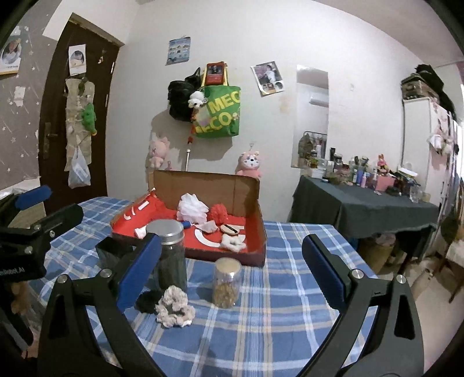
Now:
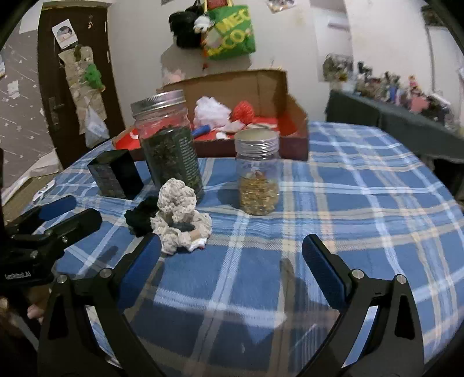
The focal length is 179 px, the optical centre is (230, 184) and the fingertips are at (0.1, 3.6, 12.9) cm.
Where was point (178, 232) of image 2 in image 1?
[176, 317]
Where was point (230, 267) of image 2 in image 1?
[207, 337]
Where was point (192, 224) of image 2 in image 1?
[183, 312]
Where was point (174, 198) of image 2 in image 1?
[174, 297]
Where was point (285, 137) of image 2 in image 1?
[248, 253]
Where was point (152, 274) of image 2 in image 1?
[157, 338]
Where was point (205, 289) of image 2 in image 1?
[192, 348]
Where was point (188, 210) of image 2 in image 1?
[183, 305]
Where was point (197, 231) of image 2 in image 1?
[186, 316]
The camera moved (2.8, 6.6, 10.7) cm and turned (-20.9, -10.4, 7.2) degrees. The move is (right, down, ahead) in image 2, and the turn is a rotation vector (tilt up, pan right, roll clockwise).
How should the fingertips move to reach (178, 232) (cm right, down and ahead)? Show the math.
In image 1: (176, 317)
Lens distortion: too large to triangulate
Depth by eye ≈ 14.0 cm
Right of the camera ≈ -4.3 cm
Down from the camera ≈ 3.9 cm
Offset = (right, down, depth) - fingertips = (-4.3, 3.9, 14.0) - (0.1, 3.6, 12.9) = (-4.4, 0.3, 1.1) cm
Would the fingertips close on that exact spot? maybe
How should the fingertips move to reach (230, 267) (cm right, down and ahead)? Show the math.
In image 1: (207, 337)
Lens distortion: too large to triangulate
Depth by eye ≈ 13.4 cm
Right of the camera ≈ 0.0 cm
Down from the camera ≈ 6.7 cm
Offset = (right, down, depth) - fingertips = (0.0, 6.7, 13.4) - (0.1, 3.6, 12.9) = (-0.1, 3.1, 0.5) cm
Would the fingertips close on that exact spot? no
